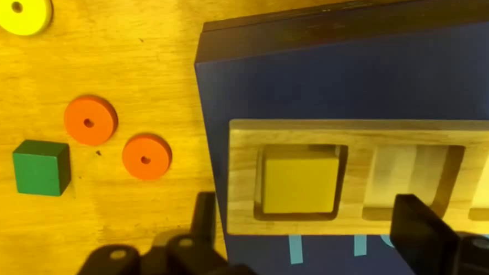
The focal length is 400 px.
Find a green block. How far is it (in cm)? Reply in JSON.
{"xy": [38, 171], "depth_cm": 29.3}
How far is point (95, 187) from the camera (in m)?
0.33
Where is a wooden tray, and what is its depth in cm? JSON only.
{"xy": [356, 179], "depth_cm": 17.9}
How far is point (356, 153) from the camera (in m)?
0.17
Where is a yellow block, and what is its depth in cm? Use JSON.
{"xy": [300, 184], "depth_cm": 18.0}
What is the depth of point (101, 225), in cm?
34.3
